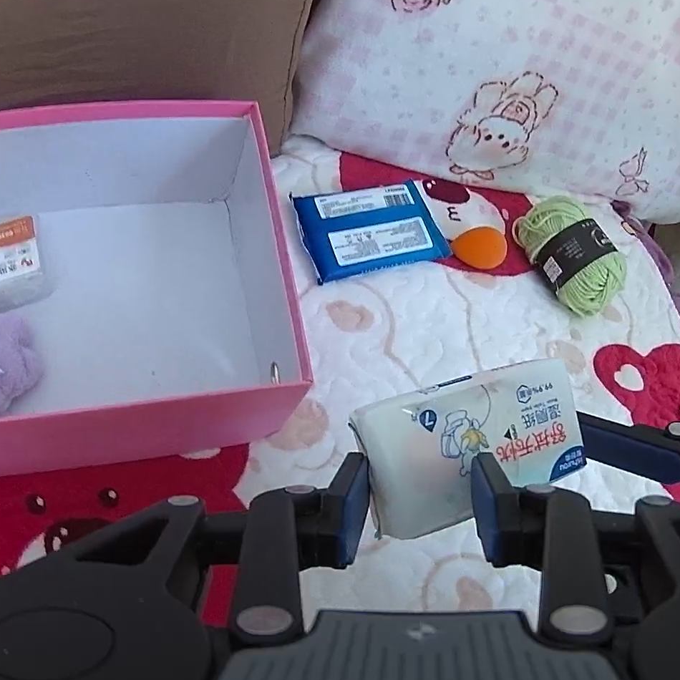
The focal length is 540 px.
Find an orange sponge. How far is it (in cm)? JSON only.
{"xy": [480, 247], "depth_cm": 48.2}
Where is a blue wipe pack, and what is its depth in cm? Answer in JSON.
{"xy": [374, 238], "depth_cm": 44.4}
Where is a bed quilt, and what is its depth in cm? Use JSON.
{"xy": [414, 342], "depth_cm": 43.1}
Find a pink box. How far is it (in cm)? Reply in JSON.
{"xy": [76, 431], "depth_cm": 22.5}
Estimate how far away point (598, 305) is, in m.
0.48
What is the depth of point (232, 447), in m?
0.34
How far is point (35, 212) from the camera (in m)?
0.33
